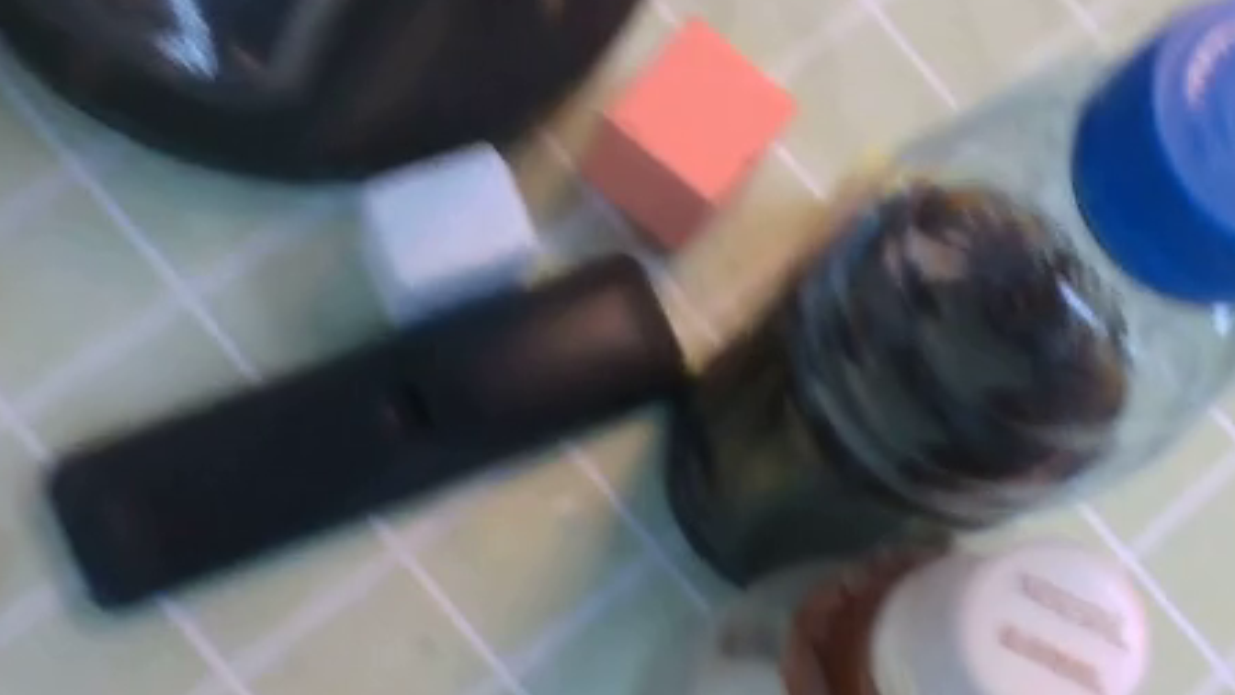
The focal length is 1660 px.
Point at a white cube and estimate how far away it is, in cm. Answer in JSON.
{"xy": [447, 222], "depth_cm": 37.4}
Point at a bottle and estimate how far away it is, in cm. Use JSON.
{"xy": [1059, 277], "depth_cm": 24.2}
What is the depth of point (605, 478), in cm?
40.3
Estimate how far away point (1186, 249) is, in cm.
21.7
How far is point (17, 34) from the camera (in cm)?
38.4
